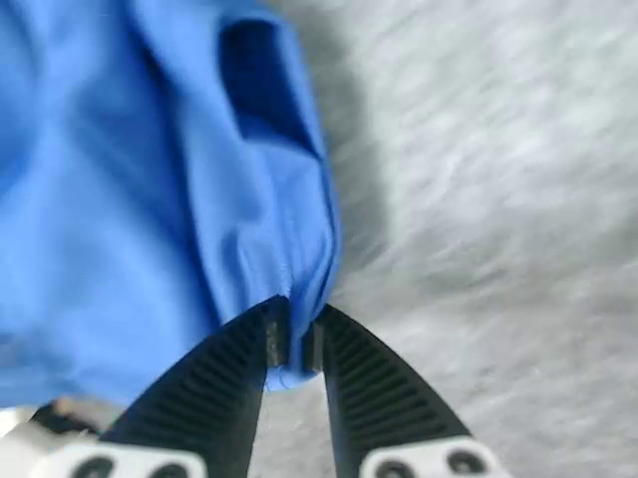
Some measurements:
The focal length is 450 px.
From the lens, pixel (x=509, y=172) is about 4.0 in away.
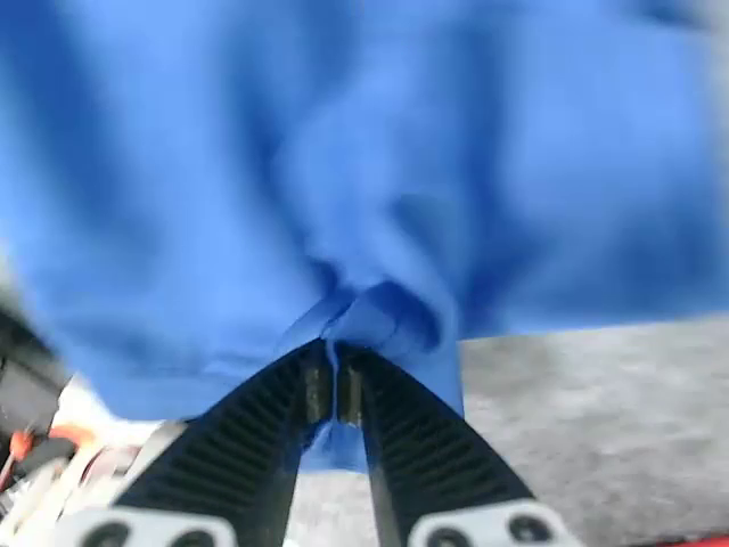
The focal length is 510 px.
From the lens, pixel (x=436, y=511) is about 3.2 in away.
